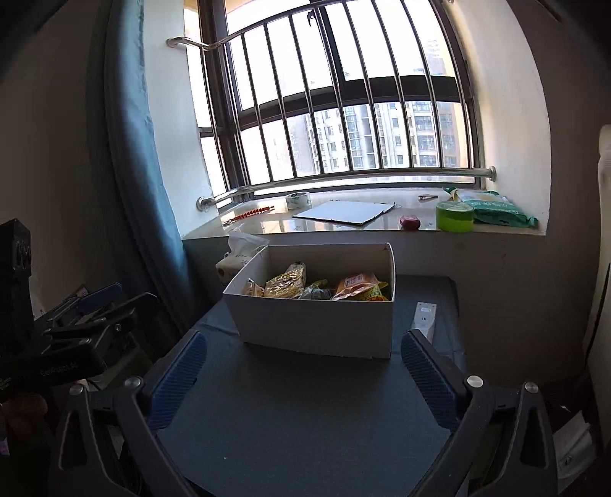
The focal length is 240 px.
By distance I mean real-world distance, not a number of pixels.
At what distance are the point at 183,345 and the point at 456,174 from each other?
3.312ft

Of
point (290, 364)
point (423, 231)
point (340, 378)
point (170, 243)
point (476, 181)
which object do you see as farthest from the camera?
point (476, 181)

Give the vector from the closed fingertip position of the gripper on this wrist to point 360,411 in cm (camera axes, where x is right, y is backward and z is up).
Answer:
(8.3, -14.8, -17.0)

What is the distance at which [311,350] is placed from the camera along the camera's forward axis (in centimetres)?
39.1

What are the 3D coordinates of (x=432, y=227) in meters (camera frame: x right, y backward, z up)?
(0.316, -0.502, 0.090)

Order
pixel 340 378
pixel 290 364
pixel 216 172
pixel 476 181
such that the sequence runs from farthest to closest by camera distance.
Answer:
1. pixel 216 172
2. pixel 476 181
3. pixel 290 364
4. pixel 340 378

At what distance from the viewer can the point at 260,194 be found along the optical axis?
1260 millimetres

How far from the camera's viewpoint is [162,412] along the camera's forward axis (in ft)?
0.21

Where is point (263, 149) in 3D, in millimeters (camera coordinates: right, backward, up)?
(-177, -995, 538)

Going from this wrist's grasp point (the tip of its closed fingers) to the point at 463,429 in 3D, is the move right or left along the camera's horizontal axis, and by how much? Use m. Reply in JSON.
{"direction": "right", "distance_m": 0.045}

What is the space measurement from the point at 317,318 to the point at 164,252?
24.06 inches

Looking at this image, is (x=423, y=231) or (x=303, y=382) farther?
(x=423, y=231)

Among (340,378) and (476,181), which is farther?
(476,181)

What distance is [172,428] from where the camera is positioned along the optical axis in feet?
0.89

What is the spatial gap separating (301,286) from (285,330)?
0.09 meters

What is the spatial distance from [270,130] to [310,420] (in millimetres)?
1104

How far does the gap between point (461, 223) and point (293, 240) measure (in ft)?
1.43

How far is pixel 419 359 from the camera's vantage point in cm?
8.8

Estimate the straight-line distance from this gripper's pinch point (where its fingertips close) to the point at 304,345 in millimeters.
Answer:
281

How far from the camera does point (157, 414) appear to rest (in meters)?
0.06

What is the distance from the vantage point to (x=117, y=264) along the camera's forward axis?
0.77 metres

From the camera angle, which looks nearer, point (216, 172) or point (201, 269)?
point (201, 269)

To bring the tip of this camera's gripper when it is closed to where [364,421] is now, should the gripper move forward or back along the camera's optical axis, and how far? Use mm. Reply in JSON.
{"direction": "forward", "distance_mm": 133}

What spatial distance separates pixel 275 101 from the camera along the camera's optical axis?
88.3 centimetres

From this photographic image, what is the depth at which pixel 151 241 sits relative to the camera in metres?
0.67

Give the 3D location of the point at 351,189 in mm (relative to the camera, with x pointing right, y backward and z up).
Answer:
(236, -1060, 357)

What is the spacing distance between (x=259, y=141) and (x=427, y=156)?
2.518 ft
